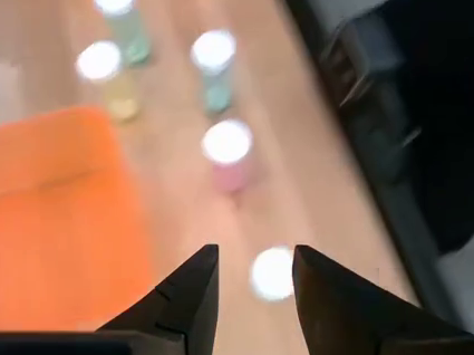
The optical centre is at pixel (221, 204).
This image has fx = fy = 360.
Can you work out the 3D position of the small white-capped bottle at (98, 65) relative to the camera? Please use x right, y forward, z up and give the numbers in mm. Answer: -80, 234, 91
